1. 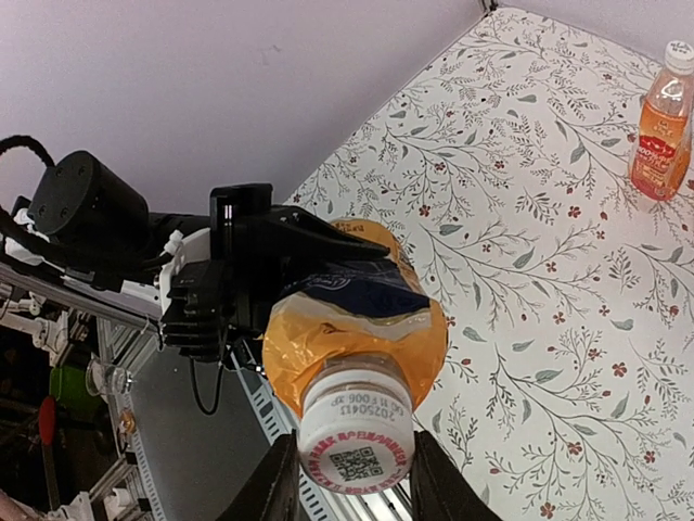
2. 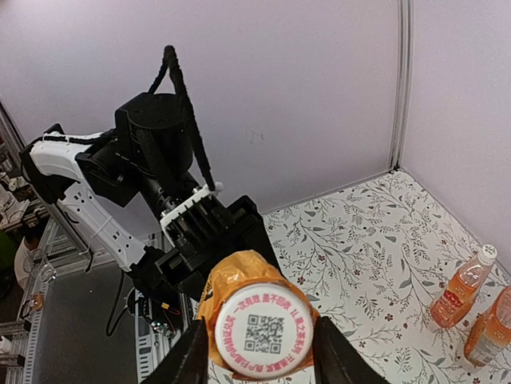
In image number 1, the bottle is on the right.
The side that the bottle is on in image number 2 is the right.
